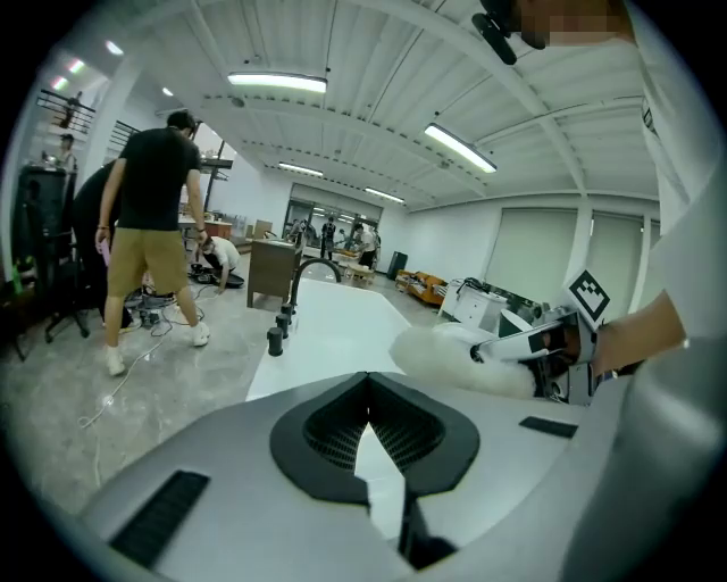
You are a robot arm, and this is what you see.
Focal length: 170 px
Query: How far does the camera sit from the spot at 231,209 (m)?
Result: Its depth is about 4.359 m.
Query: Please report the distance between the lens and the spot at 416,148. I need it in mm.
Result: Its depth is about 2224 mm.
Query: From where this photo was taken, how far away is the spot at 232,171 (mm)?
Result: It's roughly 3991 mm from the lens.
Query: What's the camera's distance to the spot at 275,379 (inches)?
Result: It's 16.0 in away.
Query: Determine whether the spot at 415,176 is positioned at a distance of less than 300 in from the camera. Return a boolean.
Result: true
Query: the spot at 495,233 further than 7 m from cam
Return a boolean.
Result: false
